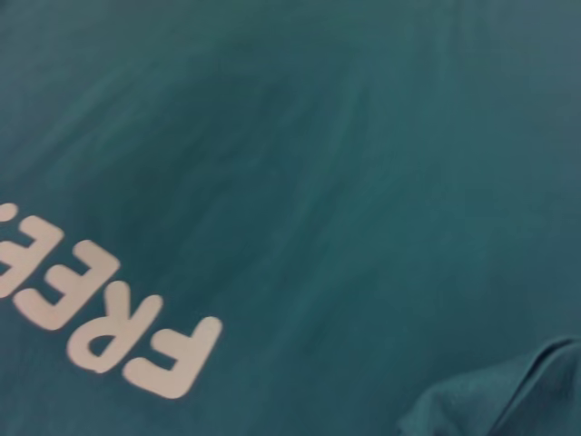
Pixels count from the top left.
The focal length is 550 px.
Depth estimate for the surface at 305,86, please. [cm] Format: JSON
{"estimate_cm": 39.8}
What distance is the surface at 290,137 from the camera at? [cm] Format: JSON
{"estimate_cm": 37.0}
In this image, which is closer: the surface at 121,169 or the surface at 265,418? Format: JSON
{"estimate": "surface at 265,418"}
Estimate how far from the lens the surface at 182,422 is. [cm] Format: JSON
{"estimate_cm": 26.4}
